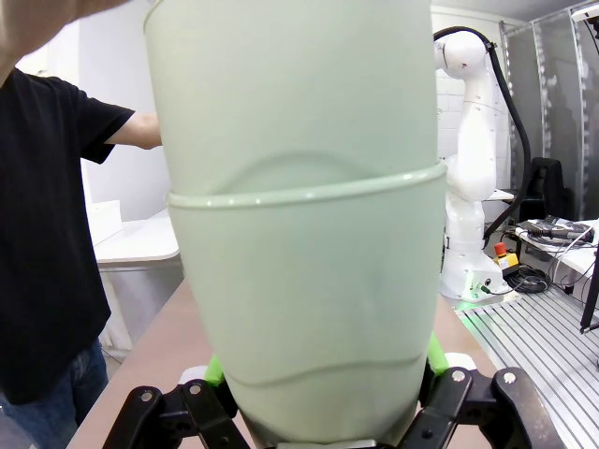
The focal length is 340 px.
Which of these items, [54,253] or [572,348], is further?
[572,348]

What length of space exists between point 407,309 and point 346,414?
35 mm

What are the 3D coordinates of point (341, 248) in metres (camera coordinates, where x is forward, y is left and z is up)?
(0.067, -0.008, -0.003)

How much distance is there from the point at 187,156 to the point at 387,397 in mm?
81

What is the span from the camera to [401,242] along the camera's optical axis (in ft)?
0.233

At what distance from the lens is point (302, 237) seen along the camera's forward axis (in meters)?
0.066

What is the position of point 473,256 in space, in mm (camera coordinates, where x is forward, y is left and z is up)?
(852, -470, -67)

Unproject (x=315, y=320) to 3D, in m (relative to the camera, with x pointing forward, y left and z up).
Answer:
(0.073, -0.003, -0.019)

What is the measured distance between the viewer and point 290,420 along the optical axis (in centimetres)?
8.7

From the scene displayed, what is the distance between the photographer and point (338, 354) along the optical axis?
7.7 cm

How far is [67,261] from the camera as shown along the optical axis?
52.4 cm

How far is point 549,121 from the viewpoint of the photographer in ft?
8.938

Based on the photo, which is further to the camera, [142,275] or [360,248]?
[142,275]

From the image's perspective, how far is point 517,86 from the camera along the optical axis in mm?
3133

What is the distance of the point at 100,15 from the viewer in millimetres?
1565

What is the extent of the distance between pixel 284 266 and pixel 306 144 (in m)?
0.025

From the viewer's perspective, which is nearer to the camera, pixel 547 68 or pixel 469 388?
pixel 469 388

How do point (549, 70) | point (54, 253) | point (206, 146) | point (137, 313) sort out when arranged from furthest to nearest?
point (549, 70)
point (137, 313)
point (54, 253)
point (206, 146)

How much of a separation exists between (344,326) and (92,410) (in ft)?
1.636

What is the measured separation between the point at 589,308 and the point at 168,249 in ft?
3.988

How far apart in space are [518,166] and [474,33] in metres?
3.234

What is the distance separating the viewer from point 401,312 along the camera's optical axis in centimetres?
7.8

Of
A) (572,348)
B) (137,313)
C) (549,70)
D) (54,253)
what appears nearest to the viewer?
(54,253)
